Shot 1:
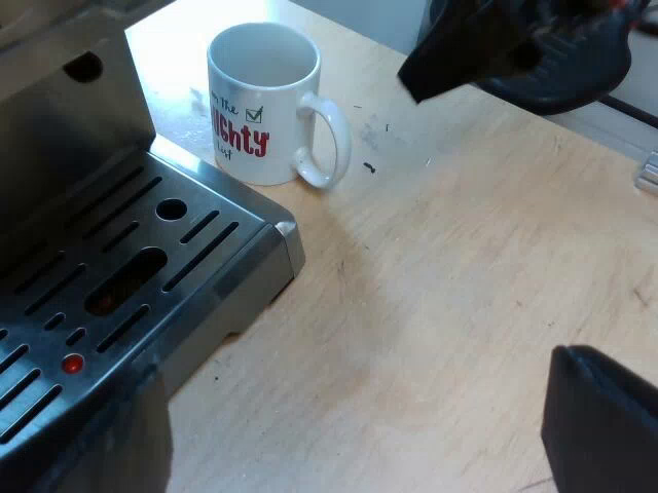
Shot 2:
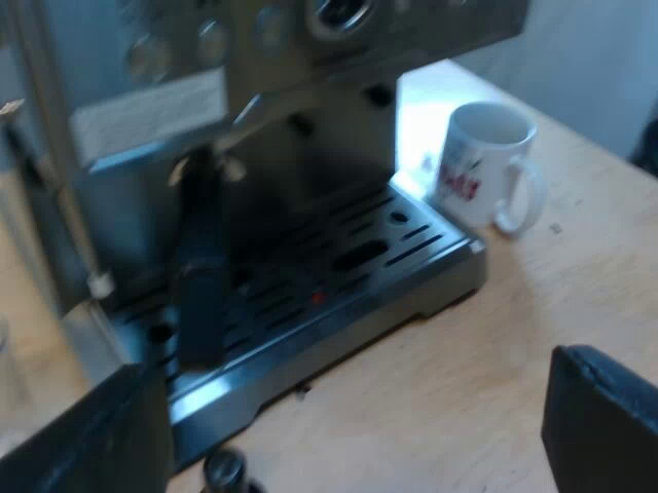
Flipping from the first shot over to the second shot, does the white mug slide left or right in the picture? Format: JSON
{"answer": "right"}

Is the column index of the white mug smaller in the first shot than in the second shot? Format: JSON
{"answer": "yes"}

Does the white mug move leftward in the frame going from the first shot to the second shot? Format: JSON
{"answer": "no"}

